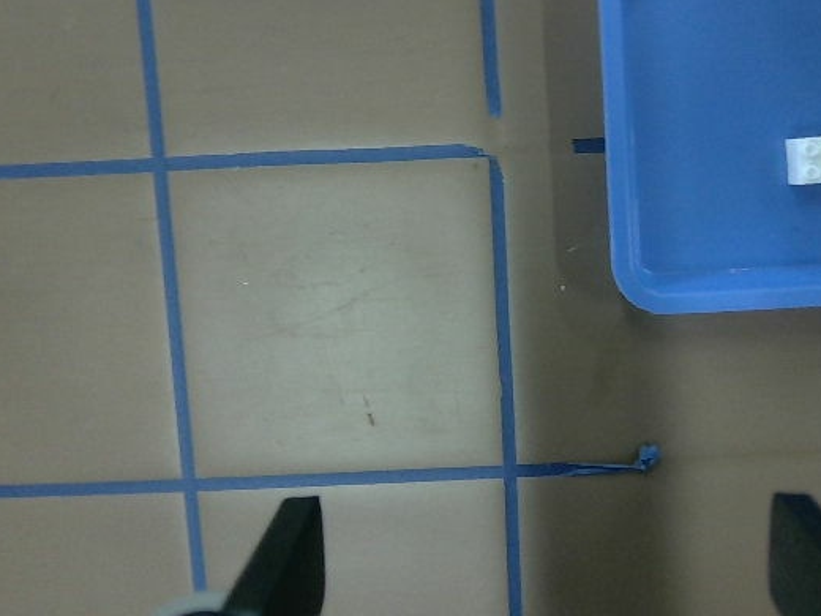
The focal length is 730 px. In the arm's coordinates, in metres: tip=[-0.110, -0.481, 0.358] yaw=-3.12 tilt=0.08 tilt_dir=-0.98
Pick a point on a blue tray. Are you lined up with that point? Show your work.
Blue tray: pixel (758, 30)
Where the gripper would land: (539, 298)
Offset right in the picture ~ 0.153 m
Offset up in the picture ~ 0.183 m
Picture right, in the arm's axes = (cos(yaw), sin(yaw)) = (cos(-3.12), sin(-3.12)) = (-1.000, -0.022)
Picture up, in the arm's axes = (-sin(yaw), cos(yaw)) = (0.022, -1.000)
Move = offset right * picture right + offset up * picture up = 0.153 * (-1.000, -0.022) + 0.183 * (0.022, -1.000) = (-0.149, -0.186) m
Target = tip + move = (-0.110, -0.481) + (-0.149, -0.186) = (-0.259, -0.667) m
Length of the move = sqrt((-0.149)**2 + (-0.186)**2) = 0.238 m
Lined up (within 0.02 m)? 0.238 >= 0.02, so no
